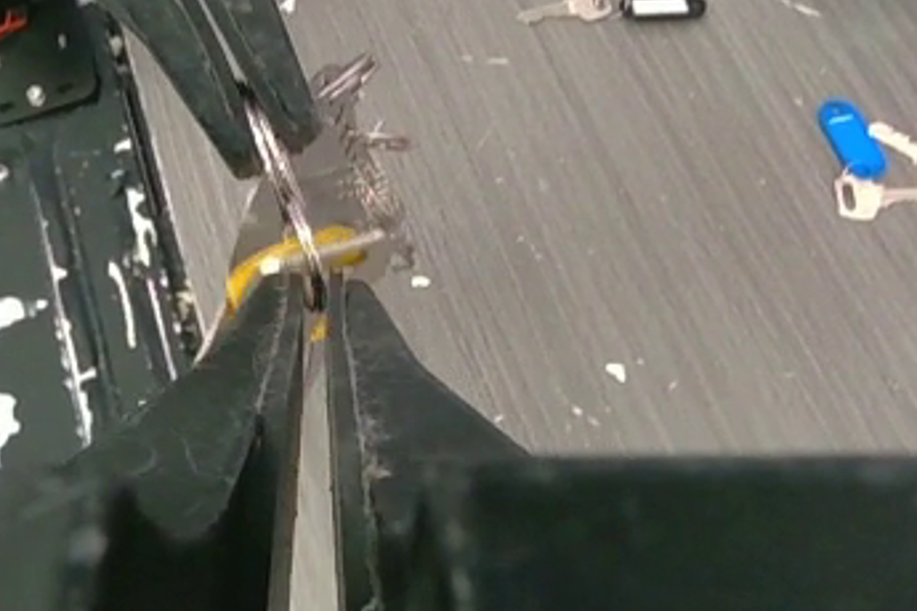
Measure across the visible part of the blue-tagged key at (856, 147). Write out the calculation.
True size ~ 4.6 cm
Edges: (832, 101), (873, 178)
Size in pixels = sqrt((873 - 832)**2 + (178 - 101)**2) = 87 px
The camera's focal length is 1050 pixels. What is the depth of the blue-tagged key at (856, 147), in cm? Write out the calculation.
Distance = focal length * true size / size in pixels = 1050 * 4.6 / 87 = 55.5 cm
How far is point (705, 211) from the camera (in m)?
0.541
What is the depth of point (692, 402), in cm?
50.1
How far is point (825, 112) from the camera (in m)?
0.553
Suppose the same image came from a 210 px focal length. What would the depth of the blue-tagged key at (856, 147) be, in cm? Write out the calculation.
Distance = focal length * true size / size in pixels = 210 * 4.6 / 87 = 11.1 cm
